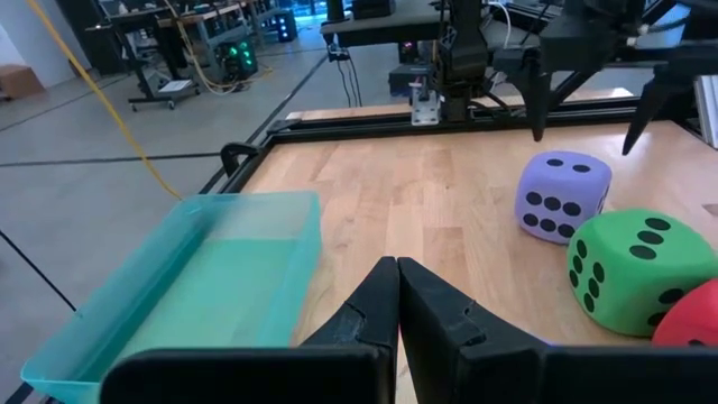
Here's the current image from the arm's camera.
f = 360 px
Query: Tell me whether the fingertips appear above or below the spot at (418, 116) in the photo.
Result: Below
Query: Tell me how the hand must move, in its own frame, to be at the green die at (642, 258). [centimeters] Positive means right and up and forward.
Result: (+20.0, -7.4, +14.5)
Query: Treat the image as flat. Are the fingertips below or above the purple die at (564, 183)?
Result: Below
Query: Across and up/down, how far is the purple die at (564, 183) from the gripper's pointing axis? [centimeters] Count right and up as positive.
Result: (+19.1, -4.7)
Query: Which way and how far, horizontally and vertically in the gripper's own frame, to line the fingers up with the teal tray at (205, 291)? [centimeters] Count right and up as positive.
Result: (-18.9, -17.6)
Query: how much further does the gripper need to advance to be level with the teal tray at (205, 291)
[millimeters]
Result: 256
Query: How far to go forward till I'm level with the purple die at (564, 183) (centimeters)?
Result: 25.1
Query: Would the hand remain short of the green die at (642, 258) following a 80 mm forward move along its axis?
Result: Yes
